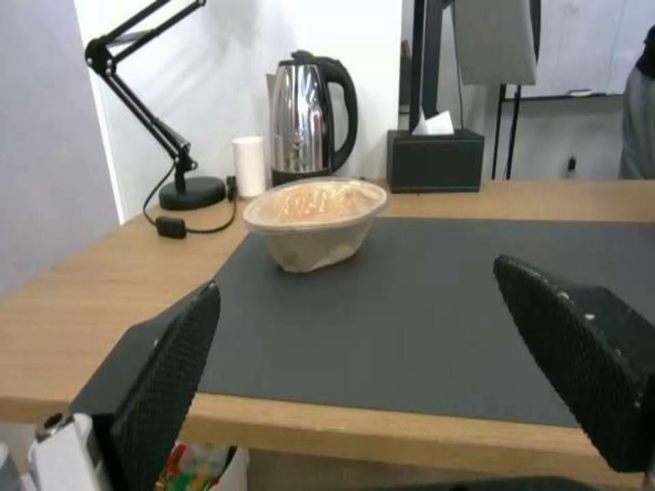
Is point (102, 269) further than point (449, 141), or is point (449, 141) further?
point (449, 141)

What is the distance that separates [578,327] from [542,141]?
318.9 centimetres

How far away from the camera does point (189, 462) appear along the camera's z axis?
0.759 metres

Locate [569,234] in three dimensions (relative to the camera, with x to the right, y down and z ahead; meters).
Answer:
(0.384, -0.019, 0.522)

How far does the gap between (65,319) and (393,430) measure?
35.8 cm

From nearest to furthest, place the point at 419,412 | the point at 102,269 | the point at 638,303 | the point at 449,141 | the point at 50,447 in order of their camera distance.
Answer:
the point at 50,447 → the point at 419,412 → the point at 638,303 → the point at 102,269 → the point at 449,141

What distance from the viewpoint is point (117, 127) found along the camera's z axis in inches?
37.22

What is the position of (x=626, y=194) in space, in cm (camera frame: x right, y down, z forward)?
(61.4, -8.5, 67.7)

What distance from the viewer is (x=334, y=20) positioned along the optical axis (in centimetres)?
77.5

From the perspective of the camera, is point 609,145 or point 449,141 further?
point 609,145

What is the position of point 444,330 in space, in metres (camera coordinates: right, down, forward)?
(0.114, 0.059, 0.322)

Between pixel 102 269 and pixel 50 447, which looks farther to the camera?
pixel 102 269

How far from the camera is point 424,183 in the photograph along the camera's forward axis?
738mm

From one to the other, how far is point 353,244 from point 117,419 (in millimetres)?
381

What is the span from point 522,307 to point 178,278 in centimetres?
41.8

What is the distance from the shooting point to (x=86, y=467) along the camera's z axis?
0.198 ft

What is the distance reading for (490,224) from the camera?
1.861 feet

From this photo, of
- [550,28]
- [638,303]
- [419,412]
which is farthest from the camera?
[550,28]

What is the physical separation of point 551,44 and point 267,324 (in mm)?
2923

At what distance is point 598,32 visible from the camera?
89.65 inches

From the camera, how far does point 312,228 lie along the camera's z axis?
1.228 ft

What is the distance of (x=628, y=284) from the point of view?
0.393 m

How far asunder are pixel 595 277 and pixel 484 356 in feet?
0.777
